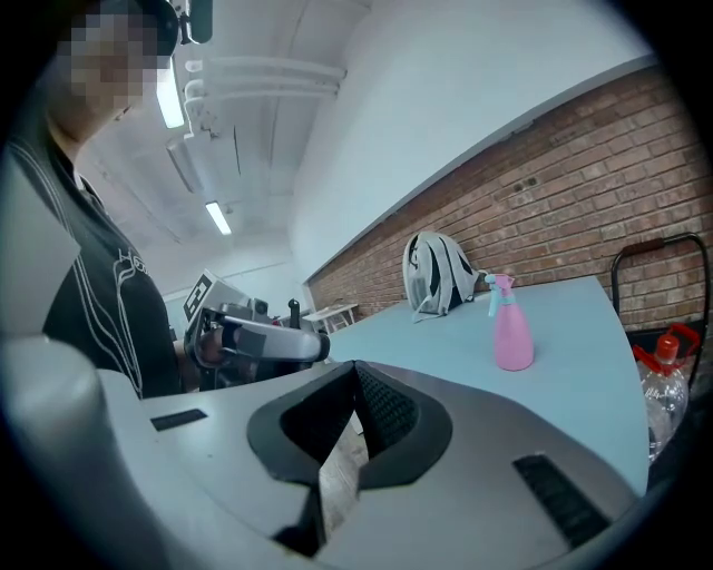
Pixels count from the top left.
Question: Estimate the extra distance from the camera to the spot at pixel (344, 266) compared with the spot at pixel (321, 344). Use metres. Tell me briefly.
Answer: The gap is 2.133 meters.

Question: How far is the spot at pixel (344, 266) to the spot at pixel (245, 268) (metres)? Tell me briefly.
Answer: Around 3.098 meters.

Question: Check which of the spot at pixel (420, 151) and the spot at pixel (283, 257) is farther from the camera. Tell me briefly.
Answer: The spot at pixel (283, 257) is the more distant one.

Question: Looking at this photo, is the spot at pixel (468, 292) farther from the camera than the spot at pixel (245, 268)? Reply YES or NO.
Answer: NO

Question: camera to the spot at pixel (402, 332) distance pls
Use metres. Tell me briefly.
Answer: The spot at pixel (402, 332) sits about 0.712 meters away.

